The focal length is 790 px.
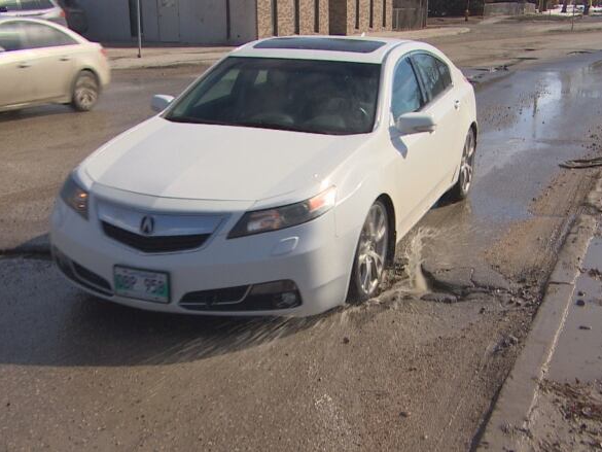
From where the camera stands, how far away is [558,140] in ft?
36.4

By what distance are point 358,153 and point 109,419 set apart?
7.37ft

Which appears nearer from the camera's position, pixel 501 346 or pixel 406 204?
pixel 501 346

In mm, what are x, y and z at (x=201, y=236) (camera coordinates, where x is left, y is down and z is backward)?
(534, 55, -4223)

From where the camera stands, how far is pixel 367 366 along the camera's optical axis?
428 cm

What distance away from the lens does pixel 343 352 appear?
444cm

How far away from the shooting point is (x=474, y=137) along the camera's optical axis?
8.01 meters

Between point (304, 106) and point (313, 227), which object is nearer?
point (313, 227)

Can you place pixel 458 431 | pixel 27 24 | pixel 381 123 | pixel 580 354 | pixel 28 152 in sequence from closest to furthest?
pixel 458 431
pixel 580 354
pixel 381 123
pixel 28 152
pixel 27 24

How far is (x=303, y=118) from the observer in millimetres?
5512

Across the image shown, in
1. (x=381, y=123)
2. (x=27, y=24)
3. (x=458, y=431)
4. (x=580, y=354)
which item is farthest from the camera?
(x=27, y=24)

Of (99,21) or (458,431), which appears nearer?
(458,431)

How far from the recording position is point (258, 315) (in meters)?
4.40

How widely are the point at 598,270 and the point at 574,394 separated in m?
2.02

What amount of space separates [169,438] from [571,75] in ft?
63.2

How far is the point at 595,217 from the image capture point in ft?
23.3

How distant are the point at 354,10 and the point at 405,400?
36.0m

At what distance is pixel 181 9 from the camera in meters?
30.8

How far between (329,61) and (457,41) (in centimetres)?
3115

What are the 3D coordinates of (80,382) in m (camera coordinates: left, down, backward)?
(1.11, 0.79, -3.99)

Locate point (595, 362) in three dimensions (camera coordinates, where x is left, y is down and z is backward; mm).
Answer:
(-1642, 763, -4397)

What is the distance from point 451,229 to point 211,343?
300cm

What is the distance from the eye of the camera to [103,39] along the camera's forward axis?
32443mm
